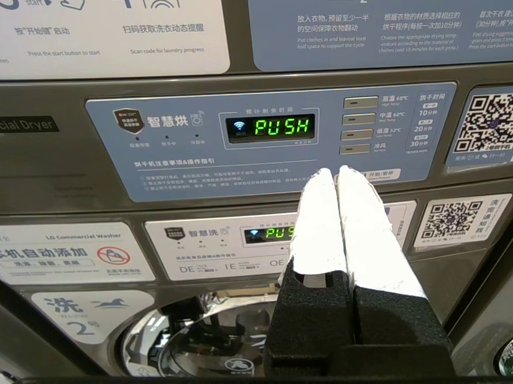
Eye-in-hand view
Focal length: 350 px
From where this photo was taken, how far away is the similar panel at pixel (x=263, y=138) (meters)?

About 0.29 m

